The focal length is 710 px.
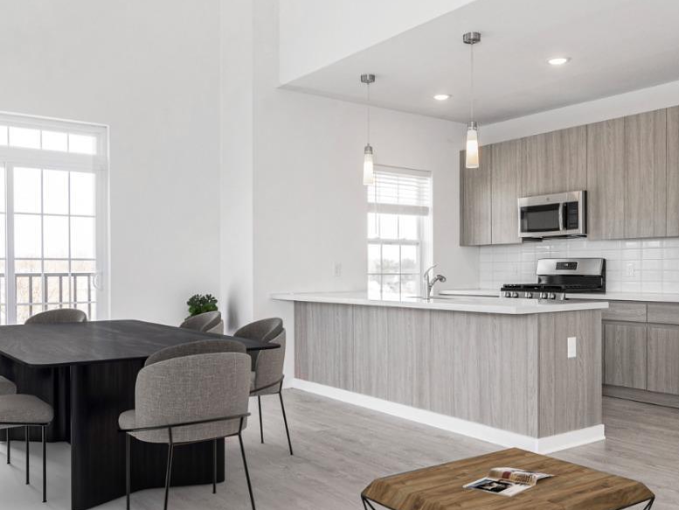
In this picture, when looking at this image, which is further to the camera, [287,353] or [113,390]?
[287,353]

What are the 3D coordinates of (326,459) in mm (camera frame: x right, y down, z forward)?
(-73, 1190, 4107)

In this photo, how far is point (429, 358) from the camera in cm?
504

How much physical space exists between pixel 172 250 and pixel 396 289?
233cm

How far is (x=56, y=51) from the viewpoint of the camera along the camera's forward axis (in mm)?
5999

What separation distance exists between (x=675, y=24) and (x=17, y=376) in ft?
16.2

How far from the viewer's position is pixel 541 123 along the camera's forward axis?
730cm

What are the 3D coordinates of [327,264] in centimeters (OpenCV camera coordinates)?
(-11, 9, 680)

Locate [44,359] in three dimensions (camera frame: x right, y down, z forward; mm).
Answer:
(-1261, 447, 3083)

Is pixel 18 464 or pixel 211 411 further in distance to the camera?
pixel 18 464

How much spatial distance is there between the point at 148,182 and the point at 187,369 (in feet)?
12.4

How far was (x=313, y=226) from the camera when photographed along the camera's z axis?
21.9 feet

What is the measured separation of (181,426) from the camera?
120 inches

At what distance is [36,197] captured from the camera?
6059 mm

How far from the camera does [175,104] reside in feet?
21.6

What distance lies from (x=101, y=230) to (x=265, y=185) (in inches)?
58.3

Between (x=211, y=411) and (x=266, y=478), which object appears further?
(x=266, y=478)

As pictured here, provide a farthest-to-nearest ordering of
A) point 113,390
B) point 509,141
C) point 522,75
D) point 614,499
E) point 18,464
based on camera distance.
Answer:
point 509,141
point 522,75
point 18,464
point 113,390
point 614,499

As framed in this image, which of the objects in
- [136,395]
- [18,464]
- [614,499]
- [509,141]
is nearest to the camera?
[614,499]

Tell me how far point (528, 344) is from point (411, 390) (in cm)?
123

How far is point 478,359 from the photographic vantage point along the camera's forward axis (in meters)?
4.63

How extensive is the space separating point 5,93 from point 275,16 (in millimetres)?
2349

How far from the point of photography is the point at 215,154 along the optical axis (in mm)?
6785
